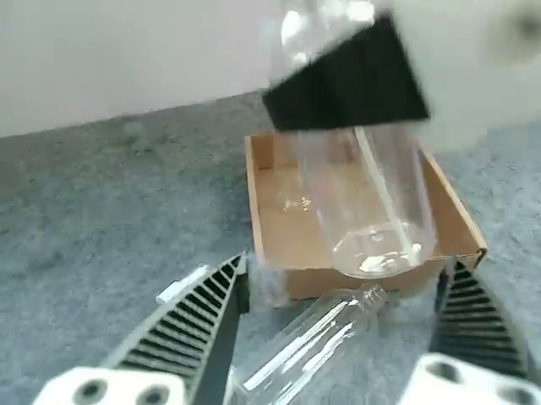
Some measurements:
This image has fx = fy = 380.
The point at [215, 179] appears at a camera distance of 14.6 in.
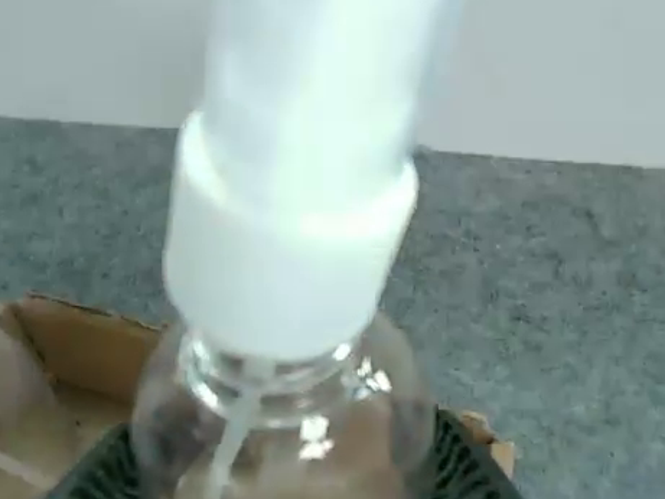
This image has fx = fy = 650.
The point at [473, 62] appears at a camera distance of 10.6 in.
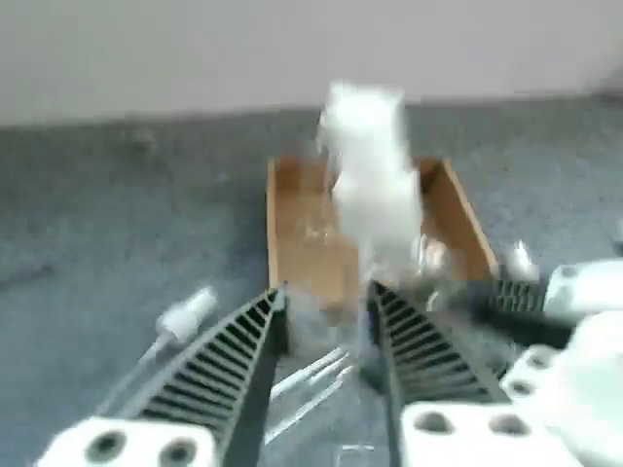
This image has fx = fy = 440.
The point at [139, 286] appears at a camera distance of 11.3 in.
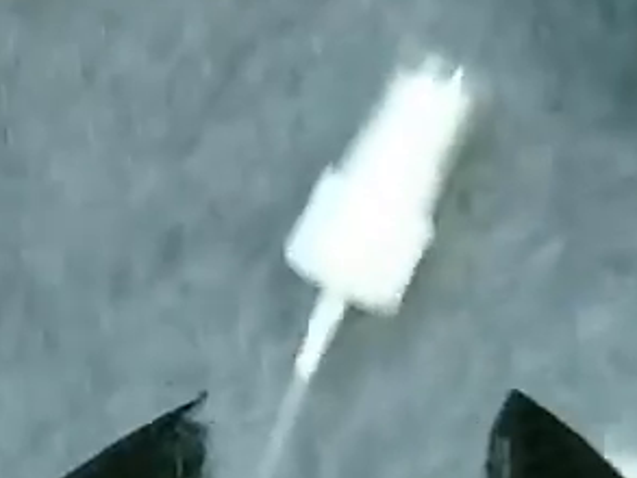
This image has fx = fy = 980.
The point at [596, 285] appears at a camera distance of 7.3 in.
